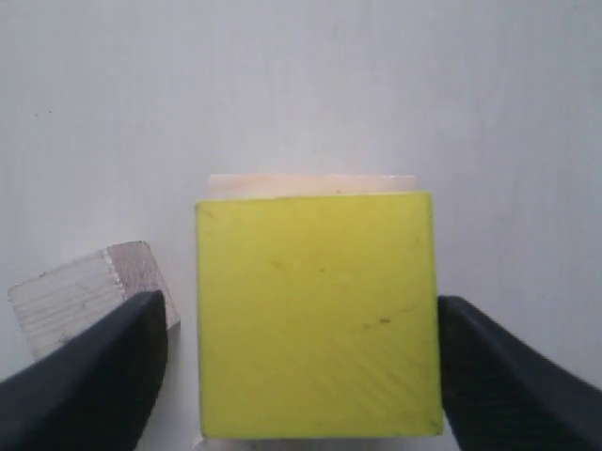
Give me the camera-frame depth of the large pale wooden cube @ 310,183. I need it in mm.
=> 177 millimeters
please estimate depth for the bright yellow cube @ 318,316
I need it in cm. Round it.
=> 11 centimeters
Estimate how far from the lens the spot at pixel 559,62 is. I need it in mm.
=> 249 millimeters
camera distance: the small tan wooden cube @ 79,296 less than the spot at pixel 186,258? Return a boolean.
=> true
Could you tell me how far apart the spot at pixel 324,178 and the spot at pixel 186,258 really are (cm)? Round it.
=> 11 centimeters
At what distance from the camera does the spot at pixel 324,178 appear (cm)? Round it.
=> 18 centimeters
